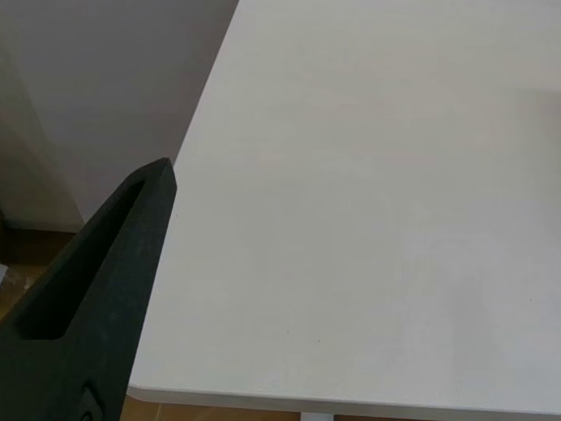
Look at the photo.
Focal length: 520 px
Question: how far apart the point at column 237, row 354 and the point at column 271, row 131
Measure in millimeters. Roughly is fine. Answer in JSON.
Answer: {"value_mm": 202}

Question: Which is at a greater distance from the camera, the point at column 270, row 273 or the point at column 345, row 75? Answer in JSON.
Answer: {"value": "point at column 345, row 75"}

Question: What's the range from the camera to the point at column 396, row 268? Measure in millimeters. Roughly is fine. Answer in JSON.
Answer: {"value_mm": 343}

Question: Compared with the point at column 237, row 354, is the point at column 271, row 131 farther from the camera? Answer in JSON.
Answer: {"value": true}

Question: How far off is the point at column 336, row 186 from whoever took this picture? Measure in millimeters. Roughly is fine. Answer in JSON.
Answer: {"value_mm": 396}

